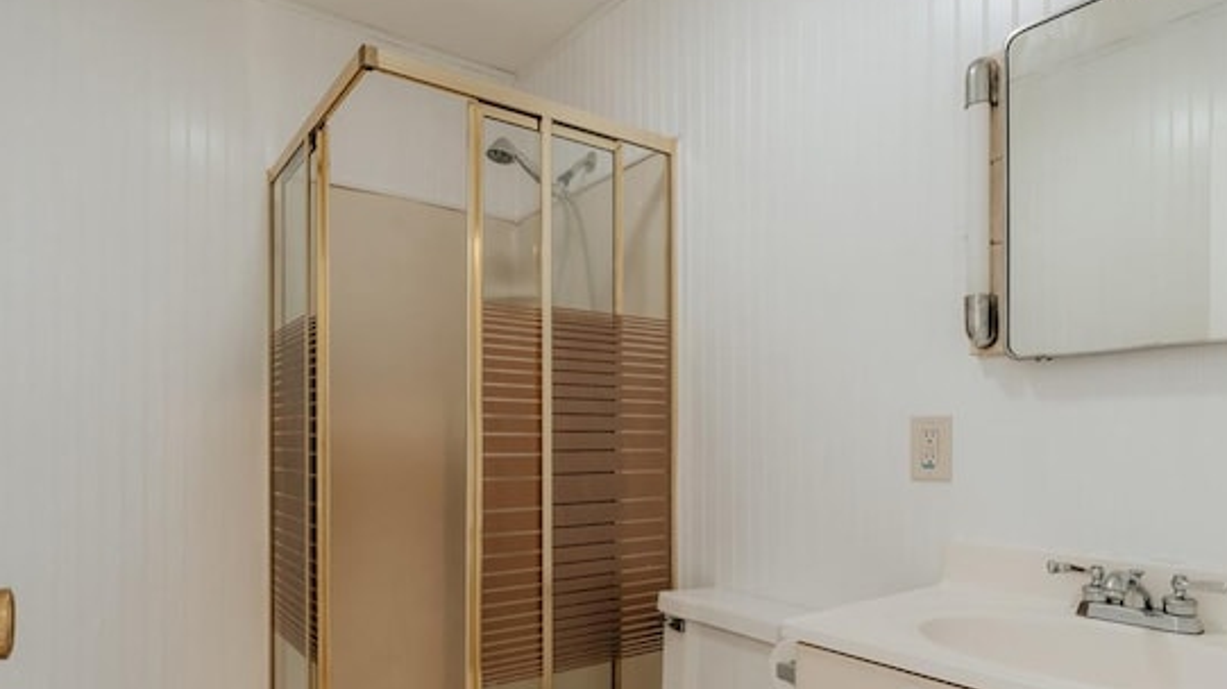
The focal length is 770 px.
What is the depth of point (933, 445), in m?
1.57
